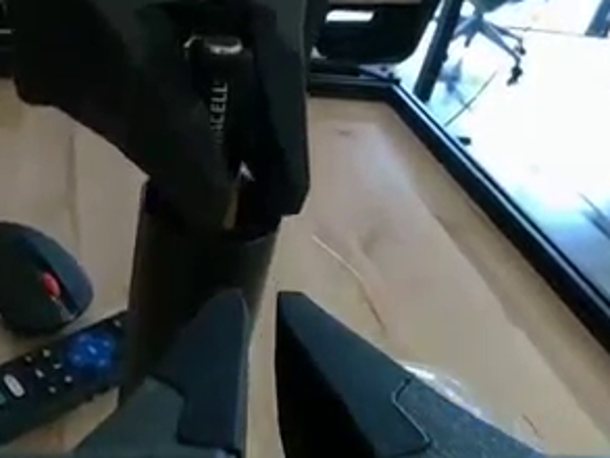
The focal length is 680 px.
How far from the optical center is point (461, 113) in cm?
305.3

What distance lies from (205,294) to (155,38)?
0.214 feet

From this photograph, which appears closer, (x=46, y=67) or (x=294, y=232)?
(x=46, y=67)

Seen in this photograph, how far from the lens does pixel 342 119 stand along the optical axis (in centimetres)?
74.0

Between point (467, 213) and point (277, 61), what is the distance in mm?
504

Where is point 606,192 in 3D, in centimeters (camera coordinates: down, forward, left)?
(-14.1, 271.1, -112.0)

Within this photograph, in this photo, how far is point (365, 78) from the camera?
2.677 ft

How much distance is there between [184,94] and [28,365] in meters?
0.26

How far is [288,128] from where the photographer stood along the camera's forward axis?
143mm

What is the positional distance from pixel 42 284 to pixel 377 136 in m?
0.43

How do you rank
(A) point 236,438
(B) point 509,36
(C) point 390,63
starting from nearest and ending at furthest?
(A) point 236,438
(C) point 390,63
(B) point 509,36

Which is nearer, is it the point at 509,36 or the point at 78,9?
the point at 78,9

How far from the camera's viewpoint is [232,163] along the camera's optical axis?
0.473ft

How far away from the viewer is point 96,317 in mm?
412

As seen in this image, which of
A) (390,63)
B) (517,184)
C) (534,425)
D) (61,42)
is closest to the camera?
(61,42)

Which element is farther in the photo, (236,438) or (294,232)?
(294,232)

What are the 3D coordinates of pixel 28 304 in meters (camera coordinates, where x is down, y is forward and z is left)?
(0.044, 0.376, 0.161)

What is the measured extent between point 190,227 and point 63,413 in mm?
226

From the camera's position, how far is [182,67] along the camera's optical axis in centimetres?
14.1

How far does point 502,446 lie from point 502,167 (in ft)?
9.00

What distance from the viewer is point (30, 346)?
1.236ft

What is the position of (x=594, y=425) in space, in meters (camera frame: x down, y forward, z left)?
(0.121, 0.447, -0.175)

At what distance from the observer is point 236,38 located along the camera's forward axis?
15.3 centimetres
